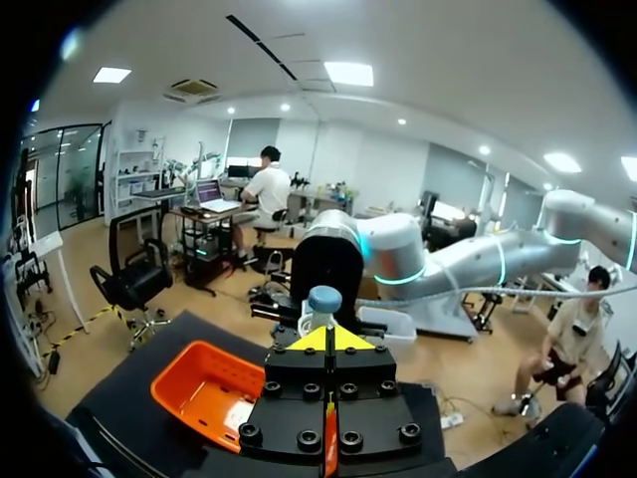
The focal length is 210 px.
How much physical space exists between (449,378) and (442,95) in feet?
10.584

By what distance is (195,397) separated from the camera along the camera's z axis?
263mm

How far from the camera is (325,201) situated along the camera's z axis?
11.474 feet

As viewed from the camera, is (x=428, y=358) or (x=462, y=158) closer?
(x=428, y=358)

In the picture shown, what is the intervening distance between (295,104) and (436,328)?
4274 millimetres

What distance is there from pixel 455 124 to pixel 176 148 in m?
5.681

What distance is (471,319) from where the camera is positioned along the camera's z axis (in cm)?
196.9

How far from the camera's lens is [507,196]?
3.974 meters

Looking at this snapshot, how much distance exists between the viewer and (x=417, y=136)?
407.4 cm

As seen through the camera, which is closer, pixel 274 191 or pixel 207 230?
pixel 274 191

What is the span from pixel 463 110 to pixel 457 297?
2.623m

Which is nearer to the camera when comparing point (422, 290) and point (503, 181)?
point (422, 290)

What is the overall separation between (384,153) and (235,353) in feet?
16.102

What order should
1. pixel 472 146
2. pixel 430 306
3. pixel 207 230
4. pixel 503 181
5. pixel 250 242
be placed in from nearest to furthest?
pixel 430 306, pixel 207 230, pixel 250 242, pixel 472 146, pixel 503 181

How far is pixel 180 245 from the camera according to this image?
223.9 centimetres

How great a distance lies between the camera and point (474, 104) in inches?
70.95

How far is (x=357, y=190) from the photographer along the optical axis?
426.8 centimetres

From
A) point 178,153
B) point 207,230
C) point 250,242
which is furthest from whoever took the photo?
point 178,153

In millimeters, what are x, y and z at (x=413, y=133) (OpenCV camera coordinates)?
(1890, -2560, 3940)

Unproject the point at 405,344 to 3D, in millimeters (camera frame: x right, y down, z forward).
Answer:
(545, 675, 1323)

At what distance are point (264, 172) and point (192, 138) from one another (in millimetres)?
3811

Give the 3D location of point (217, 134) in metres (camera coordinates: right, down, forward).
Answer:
(-3.132, -3.211, 4.728)

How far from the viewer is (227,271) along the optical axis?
2.179m
